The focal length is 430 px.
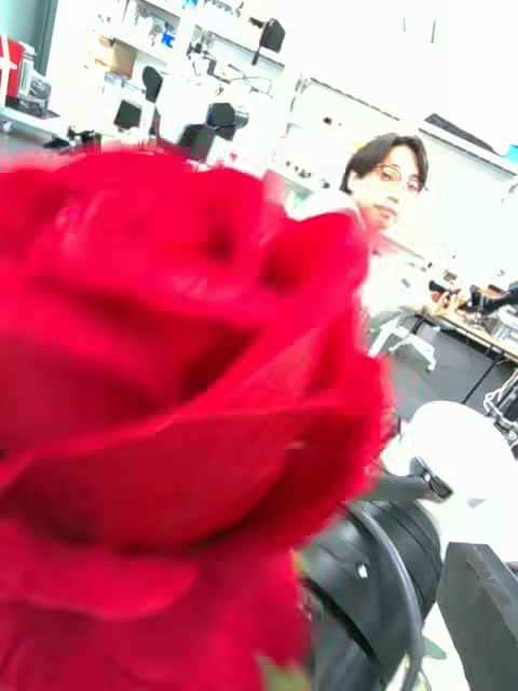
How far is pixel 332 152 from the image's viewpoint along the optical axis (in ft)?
16.806

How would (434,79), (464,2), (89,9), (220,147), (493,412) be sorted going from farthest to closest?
1. (89,9)
2. (434,79)
3. (464,2)
4. (220,147)
5. (493,412)

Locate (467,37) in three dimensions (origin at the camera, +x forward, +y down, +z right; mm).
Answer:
(4337, -3204, 2188)

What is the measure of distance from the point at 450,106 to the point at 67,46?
5.040m

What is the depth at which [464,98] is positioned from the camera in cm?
462.7

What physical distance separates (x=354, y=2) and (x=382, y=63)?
27.29 inches

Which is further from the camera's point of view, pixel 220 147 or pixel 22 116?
pixel 22 116

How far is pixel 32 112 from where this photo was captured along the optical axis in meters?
5.589

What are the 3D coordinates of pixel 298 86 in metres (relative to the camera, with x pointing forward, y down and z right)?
(5.016, -3.100, 0.499)

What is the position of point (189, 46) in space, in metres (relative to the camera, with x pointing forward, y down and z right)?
(5.234, -3.742, -0.840)

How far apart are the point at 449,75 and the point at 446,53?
0.215 m

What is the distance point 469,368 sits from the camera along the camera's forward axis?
4430 millimetres

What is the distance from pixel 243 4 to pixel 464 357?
15.667 feet

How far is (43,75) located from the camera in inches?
231.71

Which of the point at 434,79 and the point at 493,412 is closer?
the point at 493,412

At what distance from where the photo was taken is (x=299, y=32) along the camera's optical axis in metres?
4.811

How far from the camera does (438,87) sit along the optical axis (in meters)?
4.658

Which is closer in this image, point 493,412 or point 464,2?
point 493,412

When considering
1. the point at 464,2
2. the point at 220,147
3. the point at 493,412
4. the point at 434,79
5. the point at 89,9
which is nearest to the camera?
the point at 493,412

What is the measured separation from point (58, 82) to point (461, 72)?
17.121 ft

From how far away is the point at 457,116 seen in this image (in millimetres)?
4678

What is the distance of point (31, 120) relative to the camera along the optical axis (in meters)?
4.833

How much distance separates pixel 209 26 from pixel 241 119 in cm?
424.5
